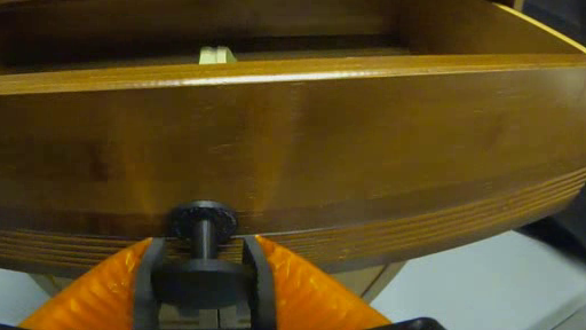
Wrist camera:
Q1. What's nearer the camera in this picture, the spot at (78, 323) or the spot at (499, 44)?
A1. The spot at (78, 323)

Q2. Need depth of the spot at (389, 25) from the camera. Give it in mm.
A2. 381 mm

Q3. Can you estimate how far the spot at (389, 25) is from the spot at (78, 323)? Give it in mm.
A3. 409 mm

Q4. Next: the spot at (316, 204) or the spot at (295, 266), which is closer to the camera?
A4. The spot at (295, 266)

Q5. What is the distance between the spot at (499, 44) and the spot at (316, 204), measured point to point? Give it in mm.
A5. 219 mm

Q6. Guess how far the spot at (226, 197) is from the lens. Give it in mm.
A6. 148 mm

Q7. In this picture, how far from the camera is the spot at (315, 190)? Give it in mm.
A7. 155 mm

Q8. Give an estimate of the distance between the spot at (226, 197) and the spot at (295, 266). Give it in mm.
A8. 43 mm

